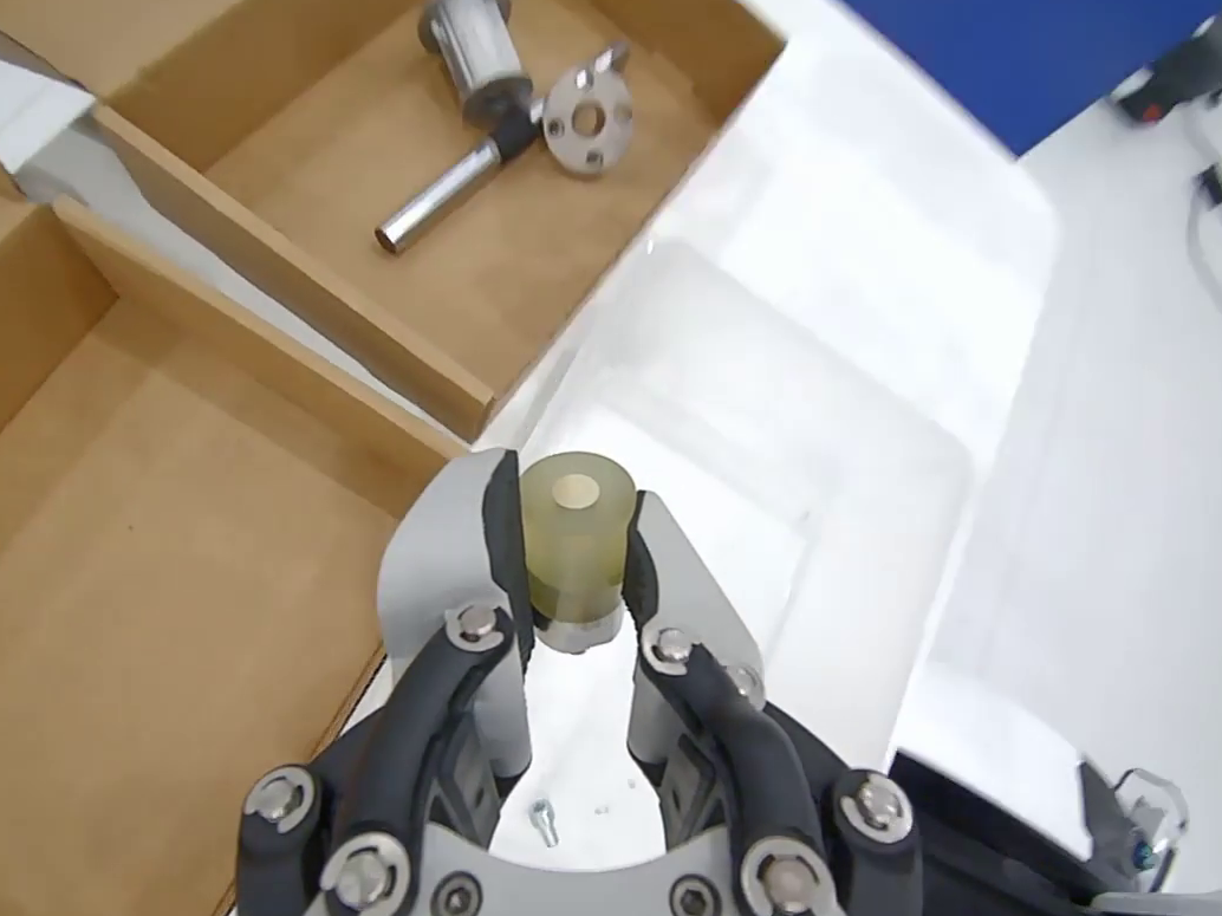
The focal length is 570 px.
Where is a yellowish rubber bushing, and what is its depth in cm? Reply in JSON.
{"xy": [574, 569], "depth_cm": 12.1}
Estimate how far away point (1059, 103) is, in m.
0.650
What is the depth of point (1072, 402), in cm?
134.5
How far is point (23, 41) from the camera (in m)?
0.213
